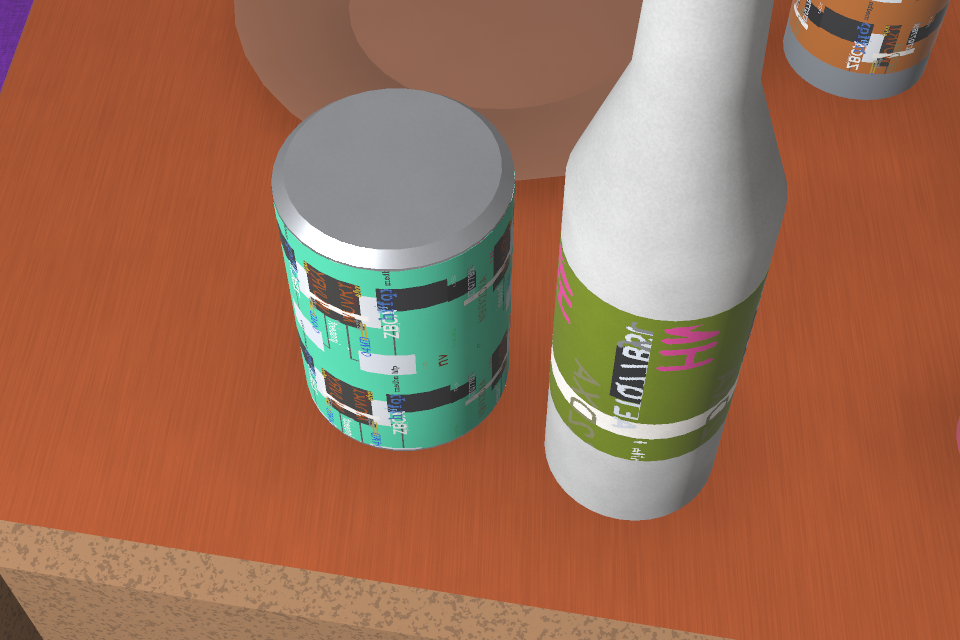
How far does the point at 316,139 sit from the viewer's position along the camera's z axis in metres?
0.41

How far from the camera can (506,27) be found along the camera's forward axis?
0.59 m

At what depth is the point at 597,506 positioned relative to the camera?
1.483 feet

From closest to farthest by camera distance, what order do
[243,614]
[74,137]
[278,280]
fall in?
[243,614]
[278,280]
[74,137]

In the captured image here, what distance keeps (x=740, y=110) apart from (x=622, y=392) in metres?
0.10

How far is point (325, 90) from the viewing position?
56.0 cm

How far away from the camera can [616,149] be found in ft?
1.10

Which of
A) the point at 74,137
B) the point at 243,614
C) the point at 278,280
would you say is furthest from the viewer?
the point at 74,137

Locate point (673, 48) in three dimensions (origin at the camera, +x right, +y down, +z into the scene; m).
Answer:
(0.044, -0.062, 0.306)

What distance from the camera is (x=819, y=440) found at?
47.3cm

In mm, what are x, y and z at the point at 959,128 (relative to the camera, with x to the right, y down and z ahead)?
(203, -81, 564)

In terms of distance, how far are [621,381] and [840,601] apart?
117 mm

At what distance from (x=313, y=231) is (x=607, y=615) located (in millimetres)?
158

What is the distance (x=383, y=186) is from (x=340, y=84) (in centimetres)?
18.0

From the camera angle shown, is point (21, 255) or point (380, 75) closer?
point (21, 255)

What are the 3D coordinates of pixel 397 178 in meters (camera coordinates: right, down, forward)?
(-0.025, -0.042, 0.398)

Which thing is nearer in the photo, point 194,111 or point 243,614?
point 243,614

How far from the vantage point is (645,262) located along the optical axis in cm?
34.4

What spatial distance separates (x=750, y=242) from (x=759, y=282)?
0.03 m

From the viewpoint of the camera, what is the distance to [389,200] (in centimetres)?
39.3

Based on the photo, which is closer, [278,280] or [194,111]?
[278,280]

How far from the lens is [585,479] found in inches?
17.44

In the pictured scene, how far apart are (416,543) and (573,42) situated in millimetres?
251
